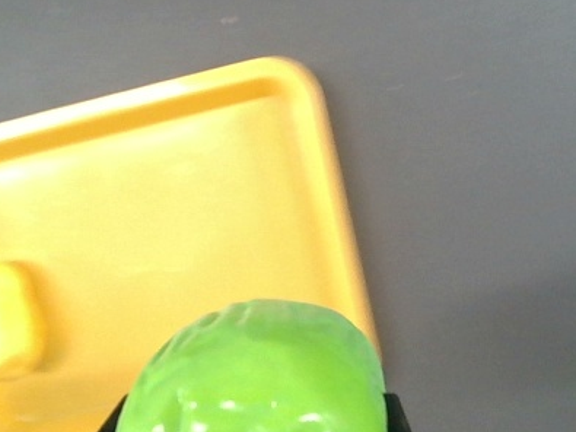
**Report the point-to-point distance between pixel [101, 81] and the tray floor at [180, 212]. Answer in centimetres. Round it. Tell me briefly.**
A string stretched from pixel [101, 81] to the tray floor at [180, 212] would measure 12 cm.

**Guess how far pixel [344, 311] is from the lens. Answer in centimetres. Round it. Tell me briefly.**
Seen from the camera, pixel [344, 311] lies at a depth of 42 cm.

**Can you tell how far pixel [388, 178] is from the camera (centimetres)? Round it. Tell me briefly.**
From the viewpoint of this photo, pixel [388, 178] is 43 cm away.

